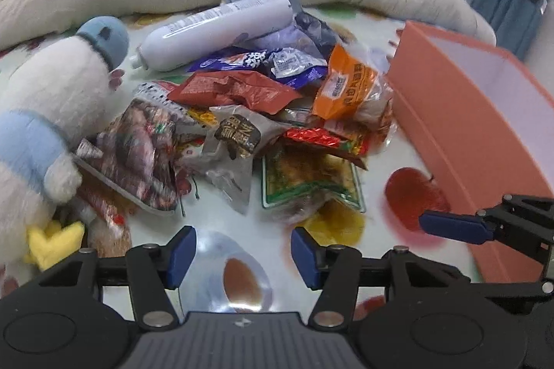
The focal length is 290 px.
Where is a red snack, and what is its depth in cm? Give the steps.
Location: (252, 89)
Endpoints: (181, 84), (301, 96)
Size in the image = √((301 - 181)² + (96 - 84)²) = 121 px
Actual size ≈ 12.9 cm
Distance from the camera = focal length · actual size / size in the image = 290 · 12.9 / 121 = 30.9 cm
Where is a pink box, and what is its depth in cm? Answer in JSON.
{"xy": [471, 108], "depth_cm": 22.3}
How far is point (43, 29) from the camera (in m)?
0.388
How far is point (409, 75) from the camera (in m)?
0.310
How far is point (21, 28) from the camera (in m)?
0.365
